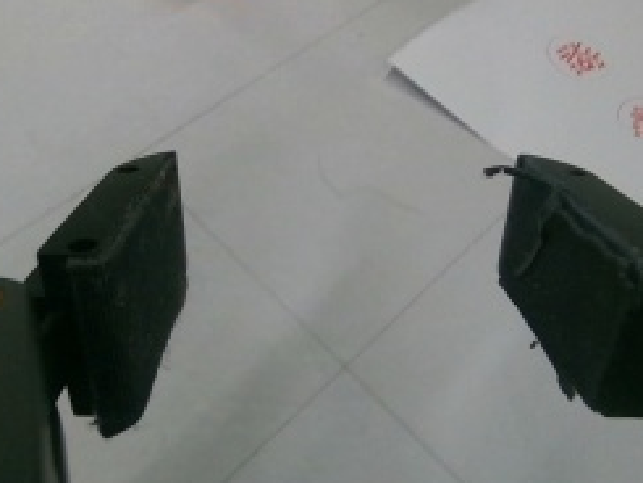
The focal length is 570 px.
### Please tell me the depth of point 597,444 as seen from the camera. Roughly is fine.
Roughly 14cm.

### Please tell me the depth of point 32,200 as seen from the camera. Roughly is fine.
Roughly 16cm.

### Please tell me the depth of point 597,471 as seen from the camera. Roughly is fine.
Roughly 14cm.

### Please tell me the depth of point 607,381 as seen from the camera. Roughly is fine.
Roughly 8cm.

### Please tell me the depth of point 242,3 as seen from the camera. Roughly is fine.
Roughly 21cm.

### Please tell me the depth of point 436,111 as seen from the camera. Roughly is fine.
Roughly 19cm.

